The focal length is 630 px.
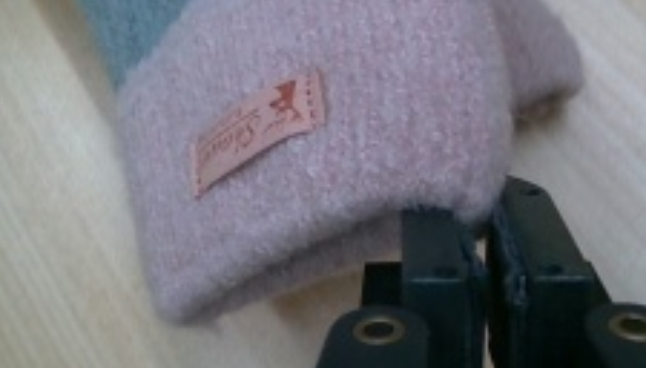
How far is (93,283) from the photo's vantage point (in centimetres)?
16.6

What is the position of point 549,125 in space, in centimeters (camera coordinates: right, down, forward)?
(5.9, -1.5, 15.6)

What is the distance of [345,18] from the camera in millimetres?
111

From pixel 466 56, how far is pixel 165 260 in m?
0.064

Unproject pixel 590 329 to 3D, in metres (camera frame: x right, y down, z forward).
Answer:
(0.030, 0.016, 0.067)

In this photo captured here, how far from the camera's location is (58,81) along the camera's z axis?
18.3cm

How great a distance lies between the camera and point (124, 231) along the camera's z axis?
168mm

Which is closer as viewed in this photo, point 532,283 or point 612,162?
point 532,283

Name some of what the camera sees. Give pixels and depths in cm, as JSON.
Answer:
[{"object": "pink cuff", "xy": [314, 127], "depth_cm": 10.5}]

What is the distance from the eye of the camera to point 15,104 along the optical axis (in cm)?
18.4

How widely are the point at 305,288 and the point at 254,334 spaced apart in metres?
0.016

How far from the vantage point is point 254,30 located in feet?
0.381

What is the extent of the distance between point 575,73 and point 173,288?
0.365ft

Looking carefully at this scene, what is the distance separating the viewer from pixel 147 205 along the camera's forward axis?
0.126m

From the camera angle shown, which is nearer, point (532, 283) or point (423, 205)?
point (532, 283)

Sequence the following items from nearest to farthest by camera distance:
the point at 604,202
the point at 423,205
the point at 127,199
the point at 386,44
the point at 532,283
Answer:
the point at 532,283 → the point at 423,205 → the point at 386,44 → the point at 604,202 → the point at 127,199

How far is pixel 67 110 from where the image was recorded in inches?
7.10

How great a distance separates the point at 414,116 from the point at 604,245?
7.9cm
